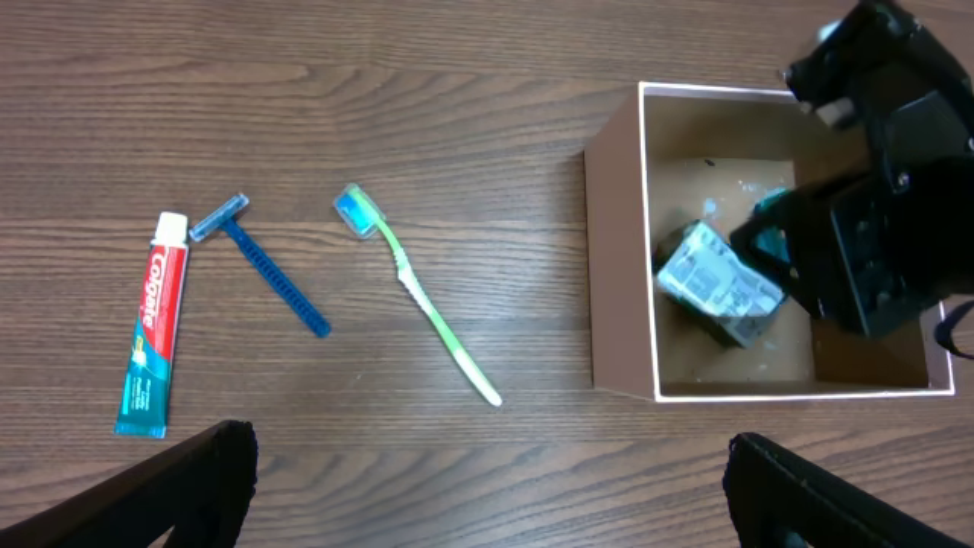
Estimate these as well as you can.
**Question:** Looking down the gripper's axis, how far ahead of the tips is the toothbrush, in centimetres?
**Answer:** That'd be 26.3 centimetres.

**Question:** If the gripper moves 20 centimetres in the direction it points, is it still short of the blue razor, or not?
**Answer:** Yes.

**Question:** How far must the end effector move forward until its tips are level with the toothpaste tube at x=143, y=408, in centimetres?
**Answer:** Close to 17.1 centimetres.

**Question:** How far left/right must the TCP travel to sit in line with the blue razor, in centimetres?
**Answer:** It's 18.0 centimetres left.

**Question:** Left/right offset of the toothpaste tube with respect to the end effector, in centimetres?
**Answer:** Looks like 22.0 centimetres left.

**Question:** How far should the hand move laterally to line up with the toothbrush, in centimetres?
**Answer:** 9.1 centimetres left, roughly.

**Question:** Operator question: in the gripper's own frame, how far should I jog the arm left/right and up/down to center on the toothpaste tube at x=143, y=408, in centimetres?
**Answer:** The gripper should go 22.0 centimetres left and 14.2 centimetres down.

